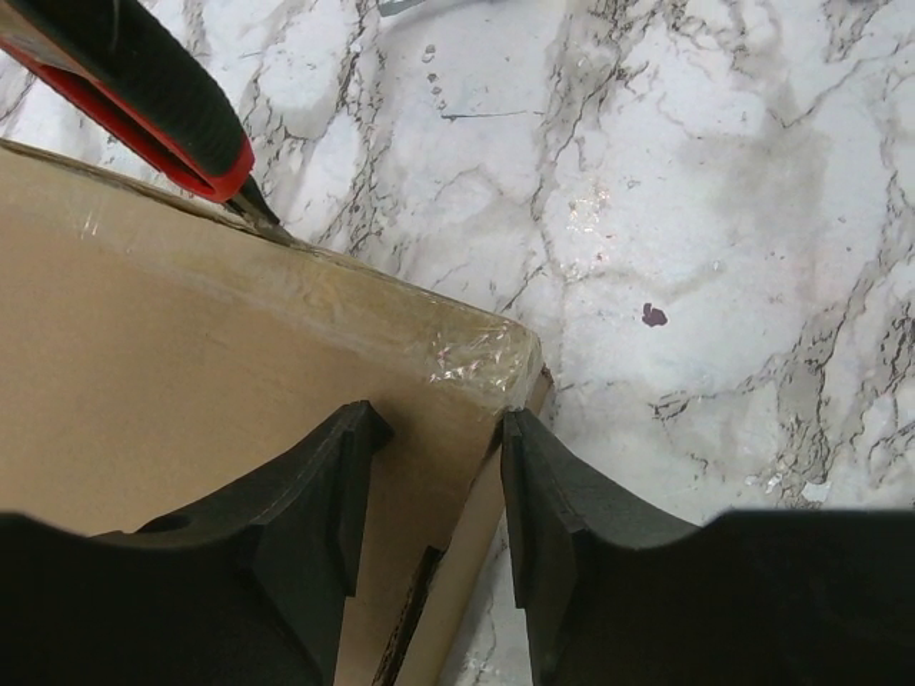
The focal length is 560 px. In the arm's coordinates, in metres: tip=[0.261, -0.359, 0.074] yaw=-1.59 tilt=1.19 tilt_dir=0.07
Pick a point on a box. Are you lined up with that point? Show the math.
Box: pixel (176, 346)
Where the gripper would land if lowered vertically: (436, 421)
Offset right in the picture: about -0.080 m
Offset up in the picture: about 0.025 m
Picture right, in the arm's axes = (cos(yaw), sin(yaw)) = (cos(-1.59), sin(-1.59)) = (-0.019, -1.000)
Picture up, in the arm's axes = (-sin(yaw), cos(yaw)) = (1.000, -0.019)
Move = offset right * picture right + offset up * picture up = -0.080 * (-0.019, -1.000) + 0.025 * (1.000, -0.019) = (0.027, 0.080) m
New position = tip + move = (0.261, -0.359) + (0.027, 0.080) = (0.288, -0.279) m
Distance to move = sqrt(0.027^2 + 0.080^2) = 0.084 m
Lined up (within 0.02 m)? 0.084 >= 0.02, so no
